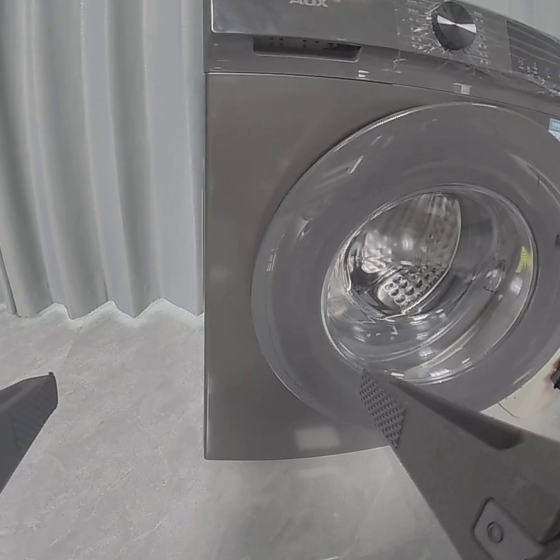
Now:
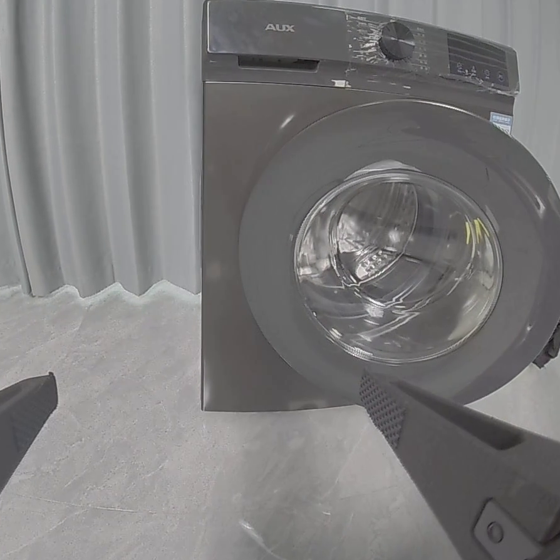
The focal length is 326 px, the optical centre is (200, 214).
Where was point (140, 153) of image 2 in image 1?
[132, 159]
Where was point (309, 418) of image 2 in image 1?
[325, 464]
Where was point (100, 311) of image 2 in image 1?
[91, 334]
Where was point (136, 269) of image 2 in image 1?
[130, 287]
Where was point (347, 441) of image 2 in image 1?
[368, 490]
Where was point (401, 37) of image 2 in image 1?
[459, 22]
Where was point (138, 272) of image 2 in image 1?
[133, 290]
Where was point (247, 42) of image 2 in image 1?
[265, 19]
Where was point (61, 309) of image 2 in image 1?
[48, 331]
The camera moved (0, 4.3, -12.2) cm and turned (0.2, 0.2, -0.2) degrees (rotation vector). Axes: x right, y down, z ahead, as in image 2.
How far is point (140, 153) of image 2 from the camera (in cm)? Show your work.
Match in image 1: (132, 159)
Lens distortion: small
Corrected for the turn = (132, 159) rotated by (-0.2, -0.2, 0.2) degrees = (131, 160)
Disparity in x = 131 - 140 = -9 px, too small to triangulate
Estimated depth ~ 102.3 cm
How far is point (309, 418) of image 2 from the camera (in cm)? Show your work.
Match in image 1: (325, 464)
Lens distortion: too large to triangulate
Estimated depth ~ 67.5 cm
